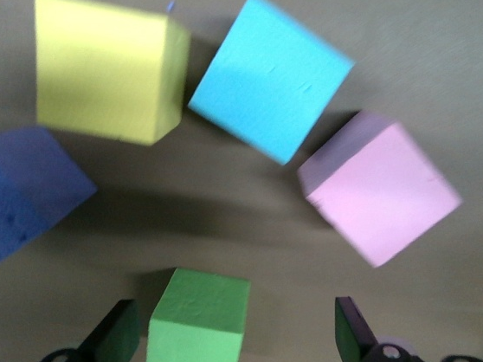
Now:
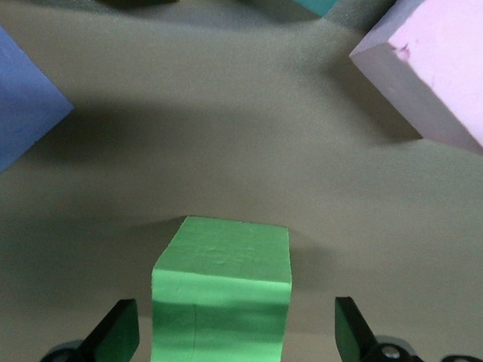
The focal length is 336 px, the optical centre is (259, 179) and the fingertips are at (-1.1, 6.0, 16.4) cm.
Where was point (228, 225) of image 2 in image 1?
[206, 278]
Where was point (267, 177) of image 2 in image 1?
[236, 244]
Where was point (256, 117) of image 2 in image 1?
[231, 204]
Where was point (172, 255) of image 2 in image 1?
[164, 307]
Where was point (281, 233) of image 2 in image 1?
[243, 286]
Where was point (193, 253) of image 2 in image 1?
[179, 305]
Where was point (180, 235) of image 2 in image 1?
[170, 287]
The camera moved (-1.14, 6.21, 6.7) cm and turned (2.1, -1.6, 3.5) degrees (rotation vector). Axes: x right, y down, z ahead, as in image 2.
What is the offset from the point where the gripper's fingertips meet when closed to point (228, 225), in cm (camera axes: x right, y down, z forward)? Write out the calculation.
Same point in image 1: (206, 278)
Lens distortion: small
Corrected for the turn = (206, 278) rotated by (-2.1, 1.6, -3.5) degrees = (222, 294)
Parallax in y = 294 − 225 = 69 px
Pixels from centre = 294 − 179 = 115 px
Depth = (focal length × move down − pixels from centre × move ahead) / parallax = (336 × 6.21 − 115 × 6.7) / 69 = (2086.56 − 770.5) / 69 = 1316.06 / 69 = 19.1 cm
Right of the camera = (x − centre x) × depth / focal length = (228 − 259) × 19.1 / 336 = -1.8 cm
Down from the camera = (y − centre y) × depth / focal length = (225 − 179) × 19.1 / 336 = 2.6 cm
From the fingertips = (right, down, depth) − fingertips = (-1.8, 2.6, 19.1) − (-1.1, 6.0, 16.4) = (-0.7, -3.4, 2.7) cm
Between the fingers? no
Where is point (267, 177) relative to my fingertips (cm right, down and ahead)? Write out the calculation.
Same point in image 1: (236, 244)
Lens distortion: small
Corrected for the turn = (236, 244) rotated by (-2.1, 1.6, -3.5) degrees = (250, 258)
Parallax in y = 258 − 177 = 81 px
Pixels from centre = 258 − 179 = 79 px
Depth = (focal length × move down − pixels from centre × move ahead) / parallax = (336 × 6.21 − 79 × 6.7) / 81 = (2086.56 − 529.3) / 81 = 1557.26 / 81 = 19.2 cm
Right of the camera = (x − centre x) × depth / focal length = (267 − 259) × 19.2 / 336 = 0.5 cm
Down from the camera = (y − centre y) × depth / focal length = (177 − 179) × 19.2 / 336 = -0.1 cm
From the fingertips = (right, down, depth) − fingertips = (0.5, -0.1, 19.2) − (-1.1, 6.0, 16.4) = (1.6, -6.1, 2.8) cm
Between the fingers? no
